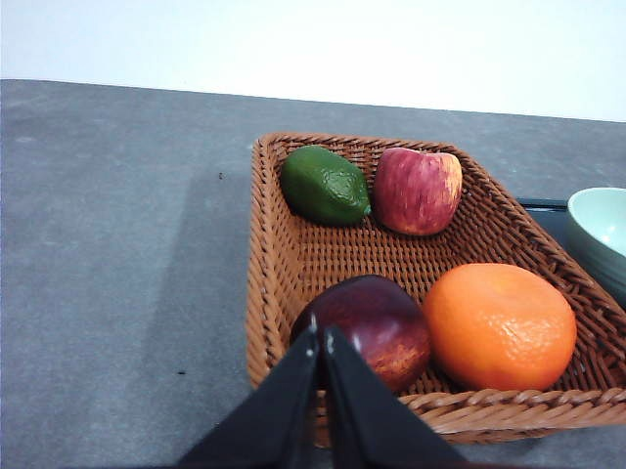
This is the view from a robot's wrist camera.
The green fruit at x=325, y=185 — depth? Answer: 13.6 in.
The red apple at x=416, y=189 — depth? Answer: 13.2 in.
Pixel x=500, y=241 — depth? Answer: 12.7 in.
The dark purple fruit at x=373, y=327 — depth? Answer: 7.9 in.
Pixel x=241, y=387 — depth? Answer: 9.7 in.
